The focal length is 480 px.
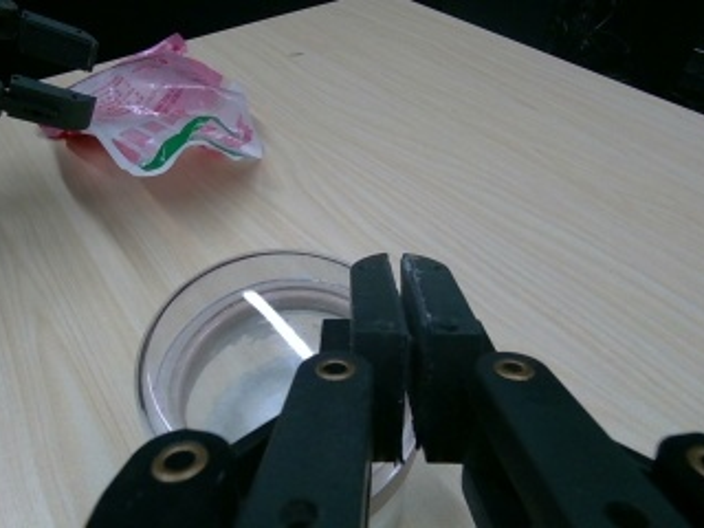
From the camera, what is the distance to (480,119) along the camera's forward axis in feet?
1.360

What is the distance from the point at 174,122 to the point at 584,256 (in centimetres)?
27.3

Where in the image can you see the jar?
(216,364)

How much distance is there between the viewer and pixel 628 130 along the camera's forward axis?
405 mm

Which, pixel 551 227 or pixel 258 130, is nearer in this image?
pixel 551 227

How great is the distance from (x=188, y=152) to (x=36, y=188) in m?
0.110

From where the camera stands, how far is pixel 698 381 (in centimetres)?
24.0

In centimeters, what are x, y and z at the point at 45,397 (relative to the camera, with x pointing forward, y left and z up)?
(23.3, 15.1, -6.5)

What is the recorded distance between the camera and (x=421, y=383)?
0.080 m

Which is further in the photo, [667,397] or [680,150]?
[680,150]

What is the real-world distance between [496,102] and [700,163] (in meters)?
0.171

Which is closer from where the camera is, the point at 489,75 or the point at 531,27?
the point at 489,75

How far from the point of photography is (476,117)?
1.373 ft

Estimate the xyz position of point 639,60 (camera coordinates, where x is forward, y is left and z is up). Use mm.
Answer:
(1614, -979, 694)

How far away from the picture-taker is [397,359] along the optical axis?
8.0 cm

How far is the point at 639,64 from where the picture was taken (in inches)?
63.38

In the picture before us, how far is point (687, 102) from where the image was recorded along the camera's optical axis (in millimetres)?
1644

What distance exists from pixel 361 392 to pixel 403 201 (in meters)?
0.280
